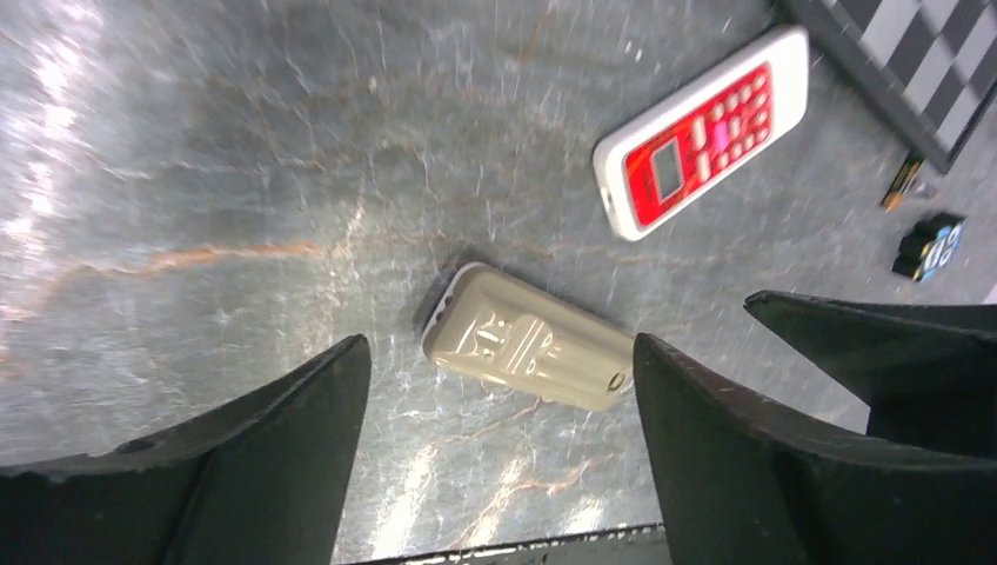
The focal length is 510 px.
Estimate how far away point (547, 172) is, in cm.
22.8
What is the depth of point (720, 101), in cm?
23.9
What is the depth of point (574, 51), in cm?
20.9
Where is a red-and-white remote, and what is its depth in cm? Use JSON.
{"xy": [662, 159], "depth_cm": 23.6}
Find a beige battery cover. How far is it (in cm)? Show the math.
Position in the image: (507, 336)
Opposite edges: (511, 387), (553, 298)
Apparent span = √((553 - 511)² + (387 - 298)²) = 98 px
Physical span ≈ 4.6 cm
Depth = focal length × physical span / apparent span = 510 × 4.6 / 98 = 23.9 cm
